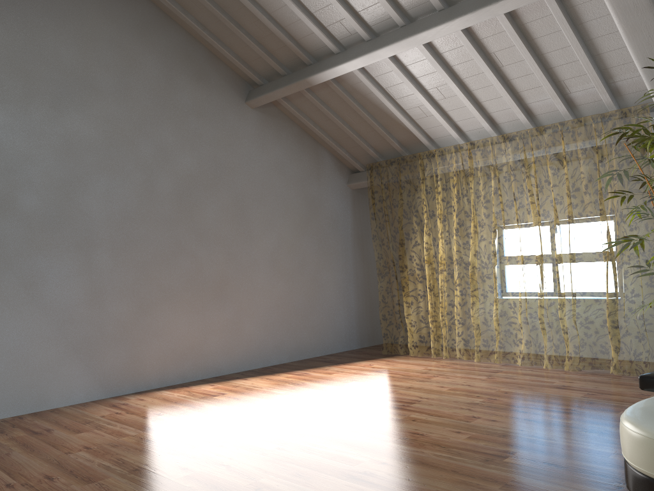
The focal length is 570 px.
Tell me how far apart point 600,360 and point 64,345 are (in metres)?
11.2

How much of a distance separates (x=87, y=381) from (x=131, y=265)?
47.0 inches

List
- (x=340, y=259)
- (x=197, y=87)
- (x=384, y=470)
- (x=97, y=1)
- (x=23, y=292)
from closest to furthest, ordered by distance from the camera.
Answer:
(x=384, y=470)
(x=23, y=292)
(x=97, y=1)
(x=197, y=87)
(x=340, y=259)

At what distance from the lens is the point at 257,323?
6.89 m

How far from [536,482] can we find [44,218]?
4585 millimetres

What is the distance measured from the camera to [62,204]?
5.35 meters

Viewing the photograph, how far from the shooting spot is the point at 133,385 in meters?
5.73

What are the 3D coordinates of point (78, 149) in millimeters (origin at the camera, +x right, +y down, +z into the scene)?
(-2404, -931, 5487)

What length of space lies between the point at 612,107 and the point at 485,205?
9.85m

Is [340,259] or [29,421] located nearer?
[29,421]

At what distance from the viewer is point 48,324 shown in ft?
17.0

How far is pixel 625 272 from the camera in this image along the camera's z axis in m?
11.9

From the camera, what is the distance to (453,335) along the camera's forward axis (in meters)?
15.8

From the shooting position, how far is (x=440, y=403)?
4697mm

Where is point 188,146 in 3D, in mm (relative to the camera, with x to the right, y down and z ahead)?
(-1554, -1116, 6364)

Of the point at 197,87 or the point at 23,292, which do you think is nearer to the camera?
the point at 23,292

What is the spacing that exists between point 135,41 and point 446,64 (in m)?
3.26

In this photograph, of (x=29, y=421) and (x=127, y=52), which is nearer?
(x=29, y=421)

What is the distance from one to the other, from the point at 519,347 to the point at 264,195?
8.90 metres

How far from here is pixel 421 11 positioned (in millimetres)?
5243

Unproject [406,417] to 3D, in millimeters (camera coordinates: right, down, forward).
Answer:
(605, 1305, 4309)

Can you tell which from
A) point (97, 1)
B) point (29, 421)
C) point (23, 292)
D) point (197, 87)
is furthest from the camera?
point (197, 87)

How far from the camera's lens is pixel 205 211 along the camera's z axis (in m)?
6.46
